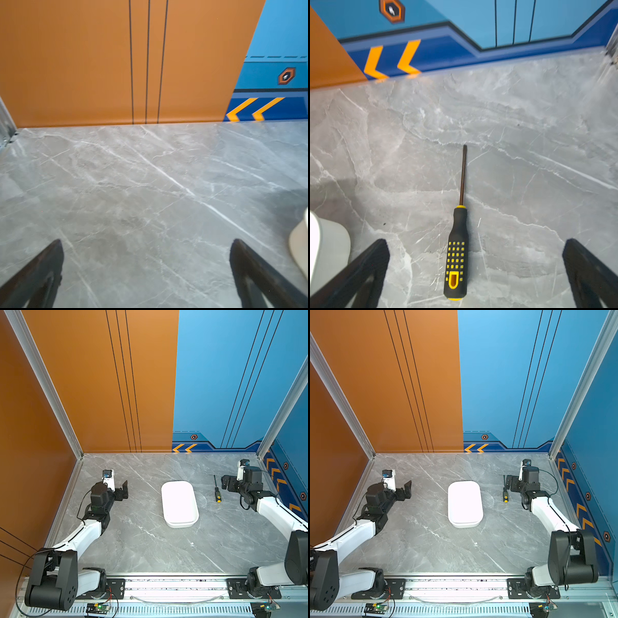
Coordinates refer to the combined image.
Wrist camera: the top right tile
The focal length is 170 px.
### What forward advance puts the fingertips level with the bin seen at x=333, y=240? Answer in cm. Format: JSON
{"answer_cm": 8.1}

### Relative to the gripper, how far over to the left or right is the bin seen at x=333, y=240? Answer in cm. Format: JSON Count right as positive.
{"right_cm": -17.6}

